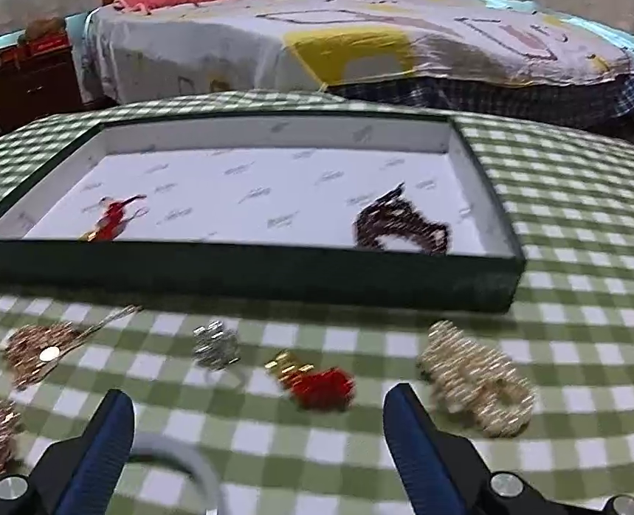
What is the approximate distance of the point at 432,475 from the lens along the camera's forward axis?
3.27 inches

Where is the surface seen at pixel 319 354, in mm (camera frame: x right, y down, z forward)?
(1, 44, 202)

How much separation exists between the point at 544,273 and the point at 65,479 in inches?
10.34

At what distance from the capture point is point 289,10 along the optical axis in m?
0.90

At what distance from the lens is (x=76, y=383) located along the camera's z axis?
0.18 m

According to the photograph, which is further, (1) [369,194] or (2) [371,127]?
(2) [371,127]

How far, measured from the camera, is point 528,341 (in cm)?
20.6

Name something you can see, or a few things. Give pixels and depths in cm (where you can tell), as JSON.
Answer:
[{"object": "tray", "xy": [241, 270], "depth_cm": 22.0}, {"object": "silver ring", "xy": [217, 347]}, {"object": "dark bead bracelet", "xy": [400, 228]}]

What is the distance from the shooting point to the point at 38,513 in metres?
0.06

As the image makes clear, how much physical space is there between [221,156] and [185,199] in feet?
0.25

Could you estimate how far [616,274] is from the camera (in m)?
0.25

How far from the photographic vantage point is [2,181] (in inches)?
15.18

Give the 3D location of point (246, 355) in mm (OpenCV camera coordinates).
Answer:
(-32, 45, 201)

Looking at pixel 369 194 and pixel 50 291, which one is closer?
pixel 50 291

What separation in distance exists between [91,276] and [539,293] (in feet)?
0.83

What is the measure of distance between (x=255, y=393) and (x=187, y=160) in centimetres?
26.1

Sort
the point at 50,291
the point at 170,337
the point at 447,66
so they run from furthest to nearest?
the point at 447,66 > the point at 50,291 > the point at 170,337

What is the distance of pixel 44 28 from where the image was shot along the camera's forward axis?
170.5cm
